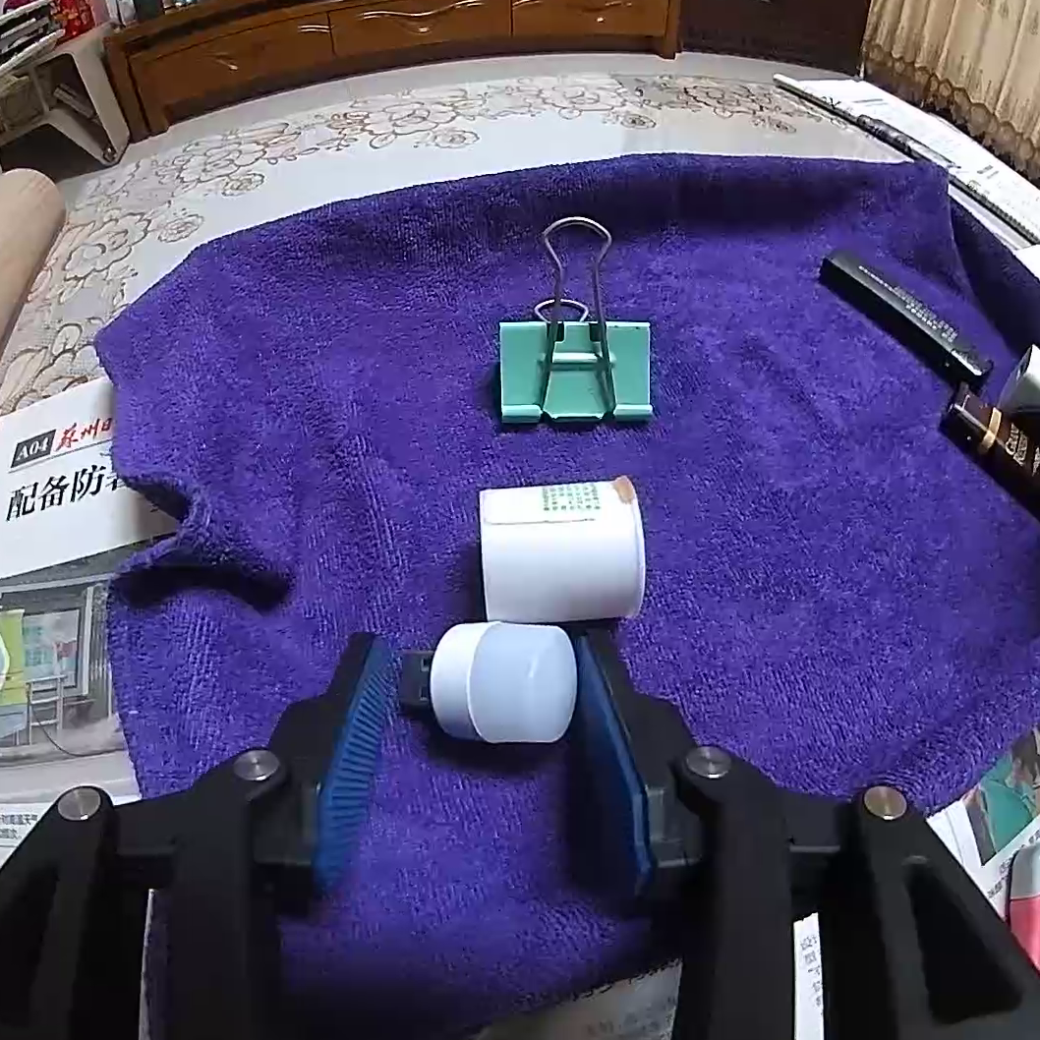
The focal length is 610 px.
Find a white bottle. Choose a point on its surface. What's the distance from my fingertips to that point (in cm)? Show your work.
Where the fingertips would meet: at (479, 656), depth ≈ 13.1 cm
White bottle: at (559, 552), depth ≈ 11.2 cm
Ahead = object depth - fingertip depth = 11.2 - 13.1 = -1.9 cm
Right of the fingertips ≈ 1.5 cm
Down from the fingertips ≈ -2.5 cm
Total distance = √(ahead² + right² + down²) = √((-1.9)² + 1.5² + (-2.5)²) = 3.5 cm
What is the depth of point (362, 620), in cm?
13.3
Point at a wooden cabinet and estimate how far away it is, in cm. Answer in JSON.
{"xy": [392, 27], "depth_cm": 139.9}
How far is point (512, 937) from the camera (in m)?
0.089
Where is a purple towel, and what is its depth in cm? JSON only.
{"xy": [736, 454], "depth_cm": 15.6}
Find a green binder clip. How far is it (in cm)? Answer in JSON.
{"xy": [574, 375], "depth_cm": 15.8}
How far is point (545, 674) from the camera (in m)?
0.106
